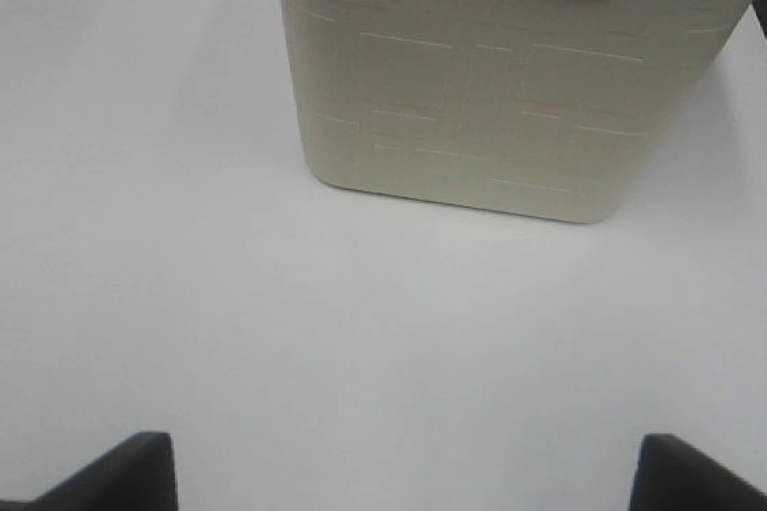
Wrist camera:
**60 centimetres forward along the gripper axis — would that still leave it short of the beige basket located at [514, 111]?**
No.

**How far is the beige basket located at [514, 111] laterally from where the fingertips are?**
Right by 2.6 inches.

